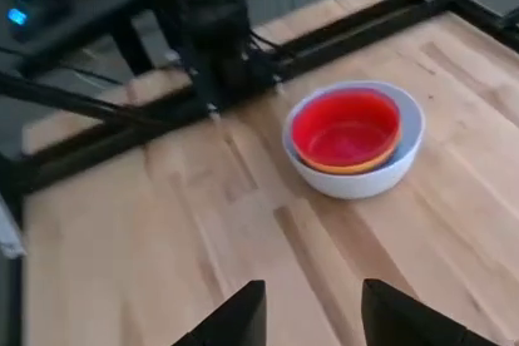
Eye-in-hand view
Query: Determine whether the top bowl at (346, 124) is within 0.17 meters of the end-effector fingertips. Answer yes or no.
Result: no
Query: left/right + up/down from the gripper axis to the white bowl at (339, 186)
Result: 0.051 meters to the right, then 0.059 meters down
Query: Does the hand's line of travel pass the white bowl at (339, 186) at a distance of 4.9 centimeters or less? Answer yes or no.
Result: no
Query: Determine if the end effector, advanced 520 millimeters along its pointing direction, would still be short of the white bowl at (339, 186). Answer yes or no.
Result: no
